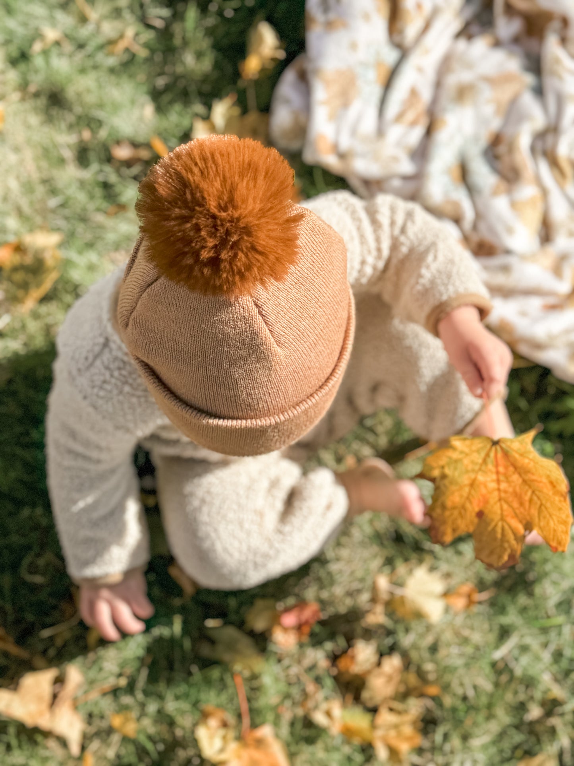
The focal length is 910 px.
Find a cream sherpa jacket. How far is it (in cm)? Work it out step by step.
Pixel: (135, 417)
Opposite edges: (56, 518), (454, 240)
Apparent size = sqrt((454 - 56)**2 + (518 - 240)**2) = 485 px
Physical size ~ 43.6 cm
Depth = focal length * physical size / apparent size = 910 * 43.6 / 485 = 81.8 cm
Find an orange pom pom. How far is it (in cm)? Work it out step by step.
Pixel: (219, 215)
Opposite edges: (149, 172), (294, 260)
Apparent size = sqrt((294 - 149)**2 + (260 - 172)**2) = 170 px
Physical size ~ 10.6 cm
Depth = focal length * physical size / apparent size = 910 * 10.6 / 170 = 56.7 cm
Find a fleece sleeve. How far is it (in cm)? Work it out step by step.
Pixel: (92, 485)
Opposite edges: (61, 360), (113, 574)
Apparent size = sqrt((113 - 61)**2 + (574 - 360)**2) = 220 px
Physical size ~ 20.6 cm
Depth = focal length * physical size / apparent size = 910 * 20.6 / 220 = 85.2 cm
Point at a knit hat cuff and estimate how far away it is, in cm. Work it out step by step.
Pixel: (258, 427)
Opposite edges: (177, 427), (336, 391)
Apparent size = sqrt((336 - 177)**2 + (427 - 391)**2) = 163 px
Physical size ~ 11.9 cm
Depth = focal length * physical size / apparent size = 910 * 11.9 / 163 = 66.4 cm
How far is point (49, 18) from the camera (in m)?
1.087
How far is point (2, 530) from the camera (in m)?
1.021
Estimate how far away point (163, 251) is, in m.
0.576
